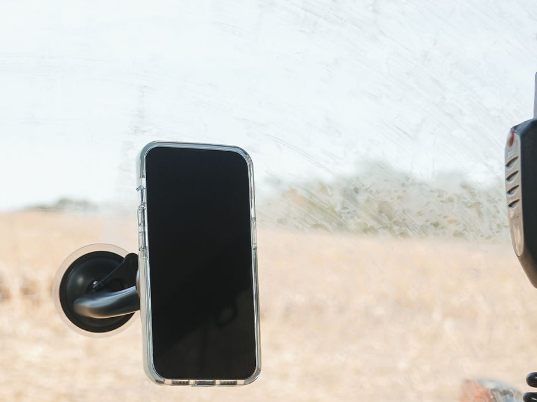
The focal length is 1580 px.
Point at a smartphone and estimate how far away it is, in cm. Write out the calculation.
Position in the image: (198, 265)
Edge pixels: (190, 145), (205, 384)
Apparent span = √((205 - 190)² + (384 - 145)²) = 239 px
Actual span ≈ 15.1 cm
Distance from the camera = focal length × actual span / apparent span = 1580 × 15.1 / 239 = 99.8 cm
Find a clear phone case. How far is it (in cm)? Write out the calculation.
Position in the image: (145, 265)
Edge pixels: (182, 145), (194, 384)
Apparent span = √((194 - 182)² + (384 - 145)²) = 239 px
Actual span ≈ 14.8 cm
Distance from the camera = focal length × actual span / apparent span = 1580 × 14.8 / 239 = 97.8 cm
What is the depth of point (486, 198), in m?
1.085
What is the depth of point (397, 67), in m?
1.055
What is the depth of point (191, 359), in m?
0.992
